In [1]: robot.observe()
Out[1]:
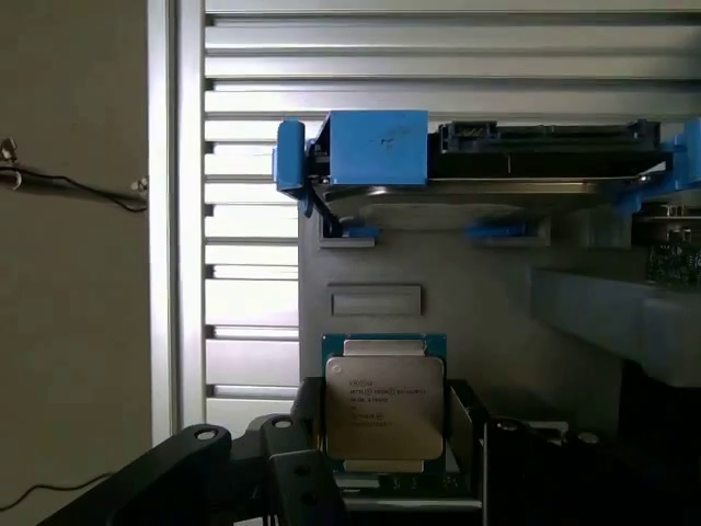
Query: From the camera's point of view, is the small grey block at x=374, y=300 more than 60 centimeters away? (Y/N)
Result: N
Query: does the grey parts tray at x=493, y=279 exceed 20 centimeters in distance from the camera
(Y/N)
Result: Y
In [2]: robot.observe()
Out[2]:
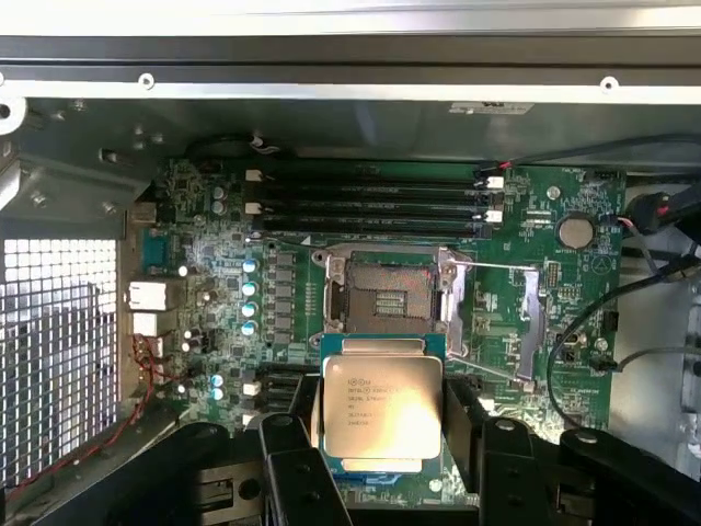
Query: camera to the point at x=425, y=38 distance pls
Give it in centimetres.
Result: 12.4
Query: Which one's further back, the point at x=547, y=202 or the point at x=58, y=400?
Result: point at x=547, y=202
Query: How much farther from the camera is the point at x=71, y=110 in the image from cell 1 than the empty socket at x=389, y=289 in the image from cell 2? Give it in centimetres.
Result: 84.0
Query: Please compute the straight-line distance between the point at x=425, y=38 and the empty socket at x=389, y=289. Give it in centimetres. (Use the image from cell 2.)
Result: 17.3
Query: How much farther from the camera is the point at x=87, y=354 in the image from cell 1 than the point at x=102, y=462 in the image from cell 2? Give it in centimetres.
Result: 91.3
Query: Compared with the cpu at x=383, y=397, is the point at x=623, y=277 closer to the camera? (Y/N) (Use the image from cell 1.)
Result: N
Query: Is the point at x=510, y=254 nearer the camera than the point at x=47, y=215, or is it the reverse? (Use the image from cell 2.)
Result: point at x=47, y=215
